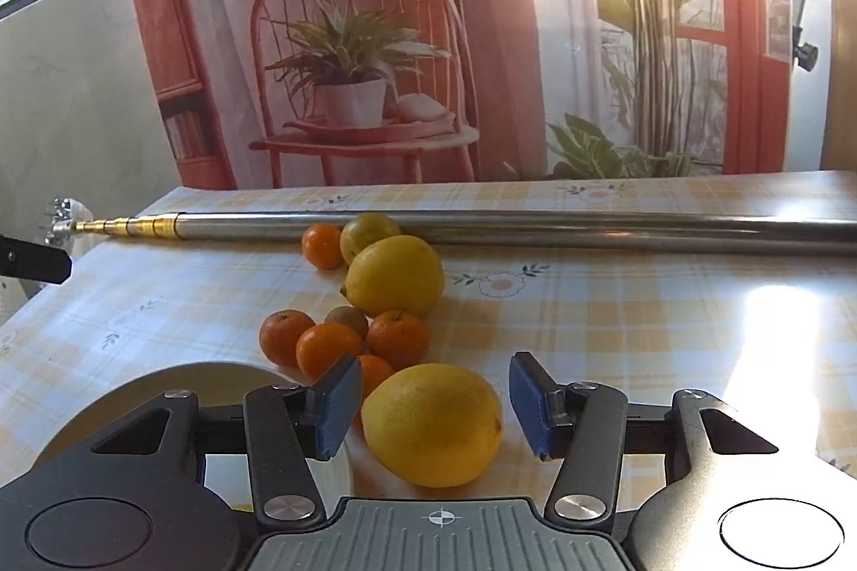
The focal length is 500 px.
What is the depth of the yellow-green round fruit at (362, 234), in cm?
37.1
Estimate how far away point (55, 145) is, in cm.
106.0
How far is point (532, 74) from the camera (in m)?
0.71
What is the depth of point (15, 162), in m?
1.01
